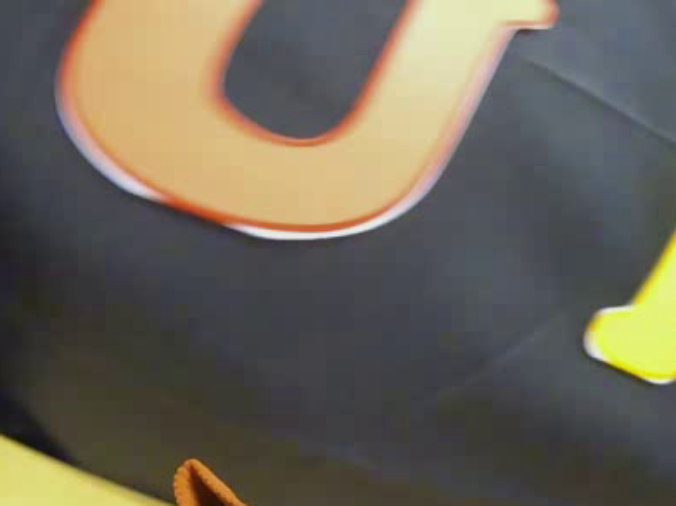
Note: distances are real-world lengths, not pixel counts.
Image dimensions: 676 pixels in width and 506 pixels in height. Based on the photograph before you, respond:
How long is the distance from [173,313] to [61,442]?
0.698 feet

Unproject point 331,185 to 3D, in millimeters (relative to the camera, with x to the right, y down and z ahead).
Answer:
(-5, -53, 379)

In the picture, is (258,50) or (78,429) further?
(78,429)

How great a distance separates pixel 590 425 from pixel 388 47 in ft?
1.246

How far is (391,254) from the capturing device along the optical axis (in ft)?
1.279

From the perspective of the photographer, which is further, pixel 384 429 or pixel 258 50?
pixel 384 429

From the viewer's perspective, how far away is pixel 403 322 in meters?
0.400

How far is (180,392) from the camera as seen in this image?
0.415 metres

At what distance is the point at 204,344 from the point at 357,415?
0.444 ft

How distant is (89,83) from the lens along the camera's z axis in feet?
1.175

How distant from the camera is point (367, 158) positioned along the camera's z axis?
37.6 centimetres

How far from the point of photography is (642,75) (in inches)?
14.47

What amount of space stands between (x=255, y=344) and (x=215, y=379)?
0.156ft

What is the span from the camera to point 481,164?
1.244 ft

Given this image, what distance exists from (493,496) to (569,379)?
0.479ft

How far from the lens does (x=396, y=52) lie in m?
0.363

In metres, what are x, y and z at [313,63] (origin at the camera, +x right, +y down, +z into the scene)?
(-0.017, -0.151, 0.364)

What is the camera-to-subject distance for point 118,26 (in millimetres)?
350

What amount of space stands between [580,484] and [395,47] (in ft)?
1.473

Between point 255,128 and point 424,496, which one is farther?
point 424,496

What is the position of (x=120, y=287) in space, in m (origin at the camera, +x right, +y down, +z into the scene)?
(-0.162, 0.024, 0.391)
